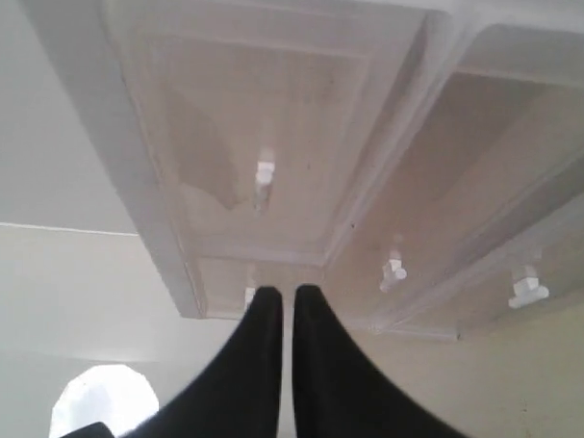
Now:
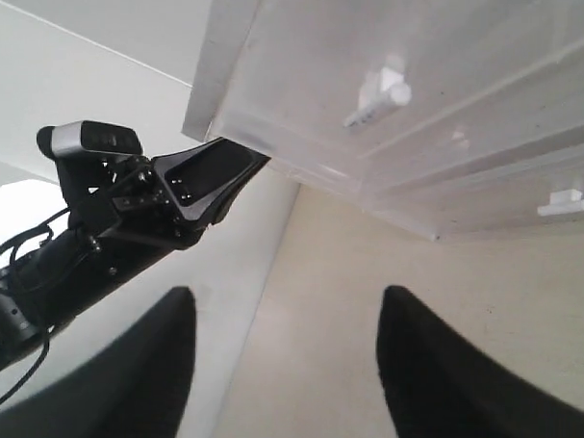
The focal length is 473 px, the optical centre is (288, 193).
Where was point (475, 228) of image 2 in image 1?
[484, 321]
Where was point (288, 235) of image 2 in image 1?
hidden
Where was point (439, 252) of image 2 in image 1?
[465, 351]
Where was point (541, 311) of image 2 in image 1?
[563, 400]
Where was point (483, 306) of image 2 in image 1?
[517, 404]
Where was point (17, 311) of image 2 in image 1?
out of view
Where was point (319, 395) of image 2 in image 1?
out of view
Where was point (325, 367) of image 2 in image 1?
out of view
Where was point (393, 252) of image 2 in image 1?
[430, 358]
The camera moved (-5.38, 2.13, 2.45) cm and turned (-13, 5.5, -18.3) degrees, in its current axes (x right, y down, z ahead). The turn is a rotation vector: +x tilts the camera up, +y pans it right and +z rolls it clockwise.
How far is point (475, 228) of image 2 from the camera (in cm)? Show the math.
Match in image 1: (484, 321)
Lens distortion: small
Corrected for the turn = (484, 321) rotated by (13, -5.5, 18.3) degrees = (396, 254)
Shift in x = 396 - 475 = -79 px
Pixels from centre = 396 - 288 = 108 px
Depth = (focal length * move right - pixels from centre * move ahead) / shift = (473 * (-5.38) - 108 * 2.45) / (-79) = (-2544.74 - 264.6) / (-79) = -2809.34 / (-79) = 35.6 cm
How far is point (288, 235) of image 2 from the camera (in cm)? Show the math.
Match in image 1: hidden, so can't triangulate
Depth by eye: about 92.7 cm
